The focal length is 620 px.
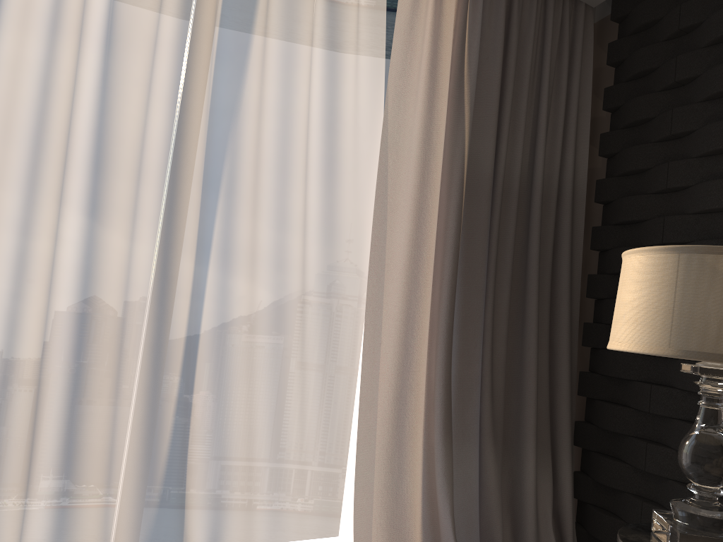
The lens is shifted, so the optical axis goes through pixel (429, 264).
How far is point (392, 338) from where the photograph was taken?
220 cm

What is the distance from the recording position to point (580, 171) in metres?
2.69

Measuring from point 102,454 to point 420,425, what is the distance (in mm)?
976

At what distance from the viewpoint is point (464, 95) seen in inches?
91.6

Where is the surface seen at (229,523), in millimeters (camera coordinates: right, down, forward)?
(-609, 784, 1883)

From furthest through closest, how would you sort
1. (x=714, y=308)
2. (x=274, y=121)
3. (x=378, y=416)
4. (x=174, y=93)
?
(x=378, y=416) > (x=274, y=121) > (x=174, y=93) > (x=714, y=308)

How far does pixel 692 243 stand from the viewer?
82.7 inches

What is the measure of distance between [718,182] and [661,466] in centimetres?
96

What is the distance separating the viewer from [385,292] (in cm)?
218

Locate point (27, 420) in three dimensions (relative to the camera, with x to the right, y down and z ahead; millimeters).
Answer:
(-1020, 394, 1576)

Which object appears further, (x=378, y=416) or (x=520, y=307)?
(x=520, y=307)

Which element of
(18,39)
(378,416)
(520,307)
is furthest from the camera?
(520,307)

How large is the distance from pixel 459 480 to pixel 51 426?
1.29m

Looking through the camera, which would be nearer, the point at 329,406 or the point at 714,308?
the point at 714,308

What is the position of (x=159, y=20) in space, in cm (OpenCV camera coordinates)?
(-80, -72, 183)

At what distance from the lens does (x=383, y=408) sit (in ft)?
7.13

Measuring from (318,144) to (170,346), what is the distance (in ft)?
2.68

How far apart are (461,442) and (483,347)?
0.36 meters

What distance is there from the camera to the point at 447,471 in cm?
212

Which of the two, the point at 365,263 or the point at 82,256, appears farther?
the point at 365,263

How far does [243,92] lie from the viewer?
6.32ft

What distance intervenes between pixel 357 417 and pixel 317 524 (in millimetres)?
373

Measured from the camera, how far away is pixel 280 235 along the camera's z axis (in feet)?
6.56
